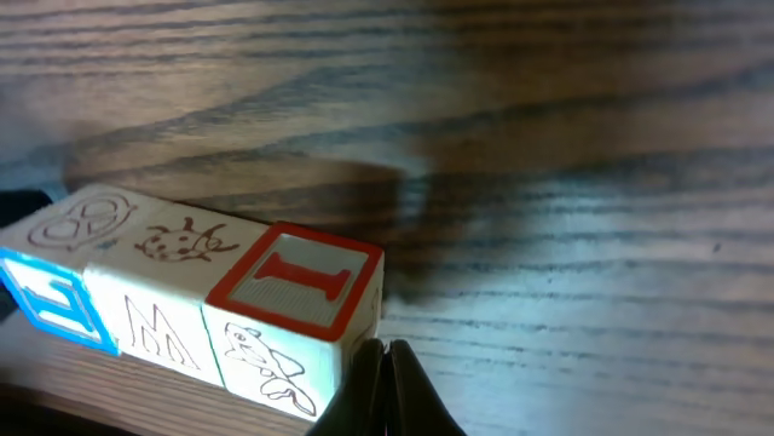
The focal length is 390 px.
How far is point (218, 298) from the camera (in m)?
0.079
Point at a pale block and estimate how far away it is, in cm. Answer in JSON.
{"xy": [292, 307], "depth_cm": 7.8}
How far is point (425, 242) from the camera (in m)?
0.092
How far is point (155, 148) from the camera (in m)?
0.099
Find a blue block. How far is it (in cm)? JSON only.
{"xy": [57, 282], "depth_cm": 8.9}
